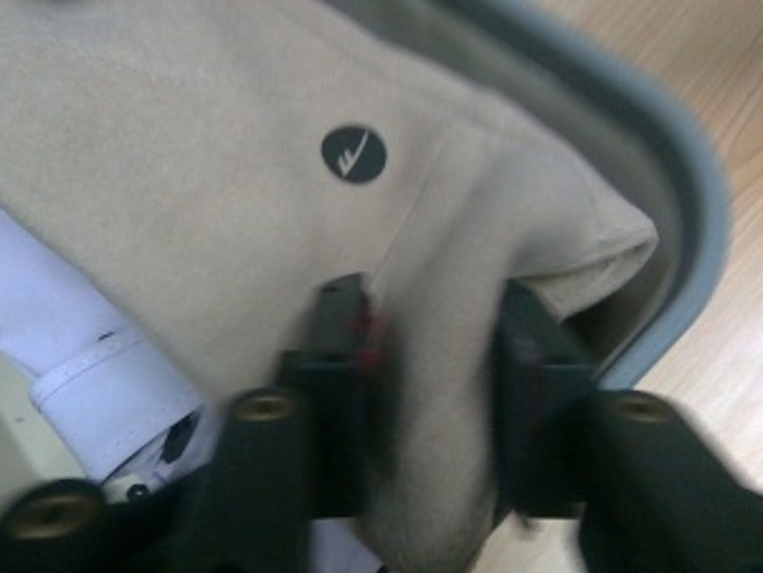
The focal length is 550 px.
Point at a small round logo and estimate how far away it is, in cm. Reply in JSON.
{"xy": [353, 145], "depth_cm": 11.9}
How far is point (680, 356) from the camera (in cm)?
17.6
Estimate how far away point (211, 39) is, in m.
0.116
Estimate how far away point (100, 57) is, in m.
0.104
